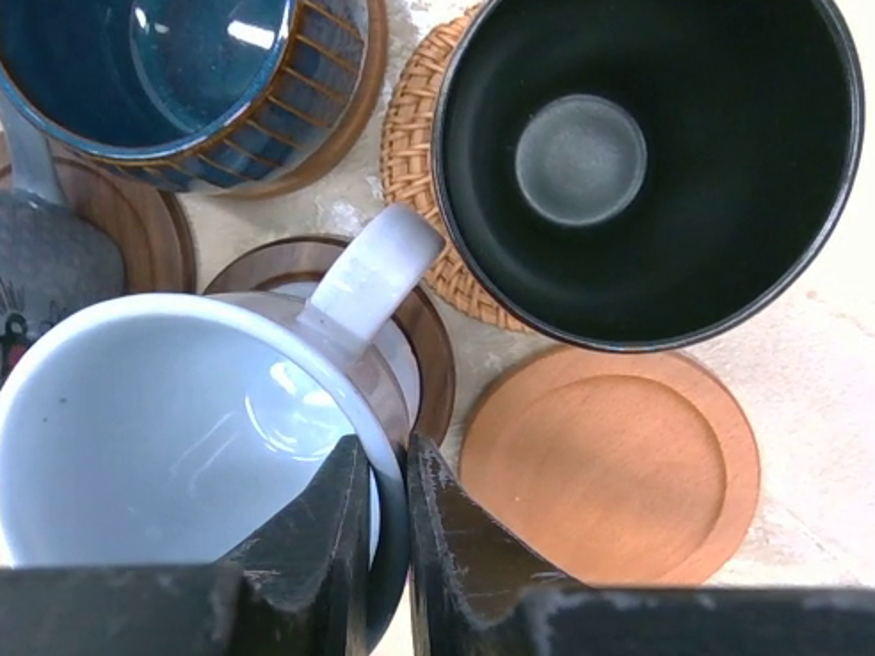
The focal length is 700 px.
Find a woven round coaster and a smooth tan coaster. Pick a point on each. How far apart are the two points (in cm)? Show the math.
Woven round coaster: pixel (404, 166), depth ≈ 20.4 cm
Smooth tan coaster: pixel (618, 463), depth ≈ 21.3 cm
Offset across the image ≈ 10.9 cm
Depth offset = 21.3 − 20.4 = 0.9 cm
Total distance = √(offset across the image² + depth offset²) = √(10.9² + 0.9²) = 10.9 cm
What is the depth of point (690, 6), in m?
0.124
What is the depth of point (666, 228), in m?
0.163
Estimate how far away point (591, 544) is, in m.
0.220
